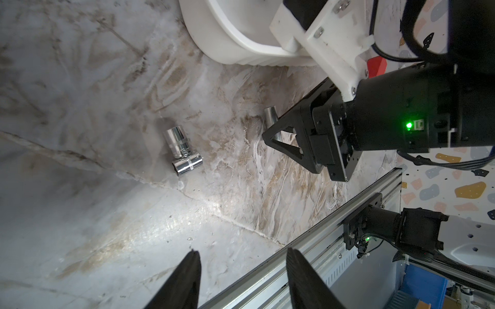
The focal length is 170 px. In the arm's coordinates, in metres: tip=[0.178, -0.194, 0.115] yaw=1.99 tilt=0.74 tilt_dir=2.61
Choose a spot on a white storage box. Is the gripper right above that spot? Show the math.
White storage box: pixel (227, 40)
Where the gripper would land: (184, 208)
Gap right in the picture ≈ 0.016 m
Gap up in the picture ≈ 0.133 m
Picture right, in the arm's axes = (cos(yaw), sin(yaw)) = (cos(1.99), sin(1.99)) = (-0.407, 0.913)
Picture up, in the arm's axes = (-sin(yaw), cos(yaw)) = (-0.913, -0.407)
Move = gap right × picture right + gap up × picture up = 0.016 × (-0.407, 0.913) + 0.133 × (-0.913, -0.407) = (-0.128, -0.040) m
Target = tip + move = (0.178, -0.194) + (-0.128, -0.040) = (0.050, -0.234) m
Distance to move = √((-0.128)² + (-0.040)²) = 0.134 m
Lined up (within 0.02 m)? 0.134 ≥ 0.02, so no
